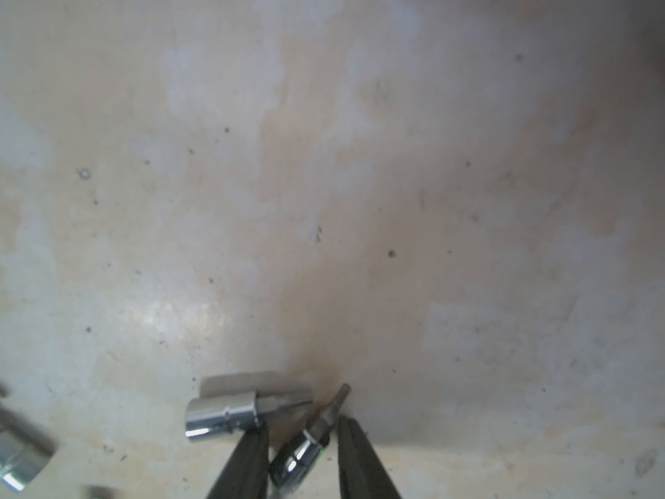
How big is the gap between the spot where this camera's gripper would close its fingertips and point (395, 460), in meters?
0.03

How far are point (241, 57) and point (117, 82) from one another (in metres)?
0.03

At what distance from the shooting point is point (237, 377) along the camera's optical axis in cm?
8.1

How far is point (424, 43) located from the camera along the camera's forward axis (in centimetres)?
6.4

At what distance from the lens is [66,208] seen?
65mm

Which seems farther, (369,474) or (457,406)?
(457,406)

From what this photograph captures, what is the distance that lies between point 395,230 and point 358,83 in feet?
0.11

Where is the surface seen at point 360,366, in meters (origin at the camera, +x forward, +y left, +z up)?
(0.084, -0.008, -0.033)

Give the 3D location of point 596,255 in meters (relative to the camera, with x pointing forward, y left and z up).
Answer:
(0.081, -0.069, -0.002)

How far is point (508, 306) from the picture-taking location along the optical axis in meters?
0.08

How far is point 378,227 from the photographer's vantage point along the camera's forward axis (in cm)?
7.4

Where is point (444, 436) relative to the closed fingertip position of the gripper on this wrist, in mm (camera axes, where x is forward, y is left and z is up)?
(2, -46, -3)

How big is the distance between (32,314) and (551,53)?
0.14 metres

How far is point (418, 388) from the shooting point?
0.09m

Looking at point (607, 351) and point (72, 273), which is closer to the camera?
point (72, 273)

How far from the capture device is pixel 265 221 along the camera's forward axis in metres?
0.07

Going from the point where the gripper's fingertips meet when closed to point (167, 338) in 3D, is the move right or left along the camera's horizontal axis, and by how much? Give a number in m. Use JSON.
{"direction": "left", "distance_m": 0.039}

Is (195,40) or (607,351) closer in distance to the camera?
(195,40)

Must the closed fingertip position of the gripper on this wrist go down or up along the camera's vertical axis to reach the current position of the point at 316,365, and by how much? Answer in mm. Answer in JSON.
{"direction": "up", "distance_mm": 22}

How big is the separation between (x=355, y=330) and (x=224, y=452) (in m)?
0.06

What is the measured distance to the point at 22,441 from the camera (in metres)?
0.08

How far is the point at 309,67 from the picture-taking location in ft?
0.20

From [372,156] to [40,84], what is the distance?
0.08 metres

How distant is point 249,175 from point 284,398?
62mm

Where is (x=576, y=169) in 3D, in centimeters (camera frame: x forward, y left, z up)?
(7.4, -5.8, 1.8)
